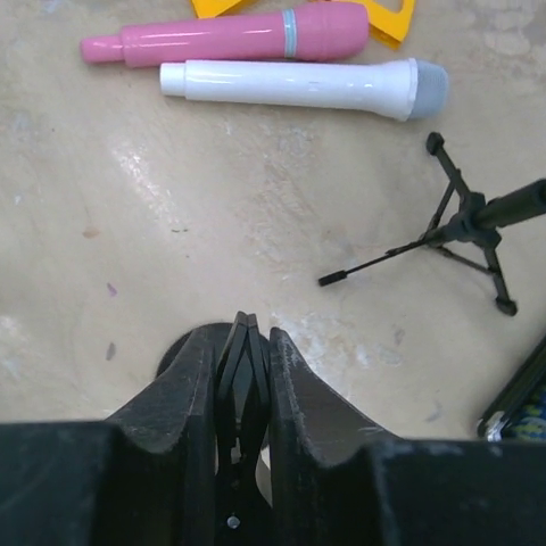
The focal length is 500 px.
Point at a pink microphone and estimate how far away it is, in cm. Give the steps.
Pixel: (317, 31)
Opposite edges: (85, 39), (369, 30)
Size in pixels = √((369 − 85)² + (39 − 30)²) = 284 px
Actual size ≈ 23.1 cm
Distance = focal length × actual size / size in pixels = 500 × 23.1 / 284 = 40.7 cm
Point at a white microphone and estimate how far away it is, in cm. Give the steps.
Pixel: (397, 90)
Opposite edges: (162, 91), (447, 89)
Size in pixels = √((447 − 162)² + (91 − 89)²) = 285 px
Actual size ≈ 23.1 cm
Distance = focal length × actual size / size in pixels = 500 × 23.1 / 285 = 40.5 cm
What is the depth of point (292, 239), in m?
0.42
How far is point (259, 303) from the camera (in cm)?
41.0
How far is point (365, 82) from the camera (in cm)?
39.5
